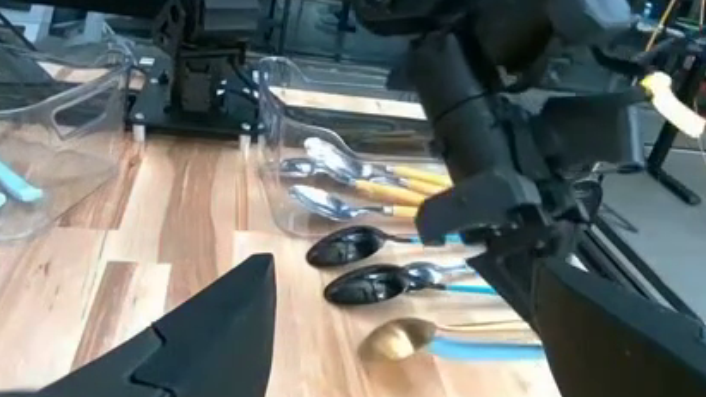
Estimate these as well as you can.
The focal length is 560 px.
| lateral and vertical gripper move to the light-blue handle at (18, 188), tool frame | 0.275 metres to the left; 0.096 metres down |
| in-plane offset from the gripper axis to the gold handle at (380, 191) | 0.002 metres to the right; 0.142 metres down |
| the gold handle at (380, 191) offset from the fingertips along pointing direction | 0.401 metres |
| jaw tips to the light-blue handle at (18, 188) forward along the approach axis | 0.291 metres |
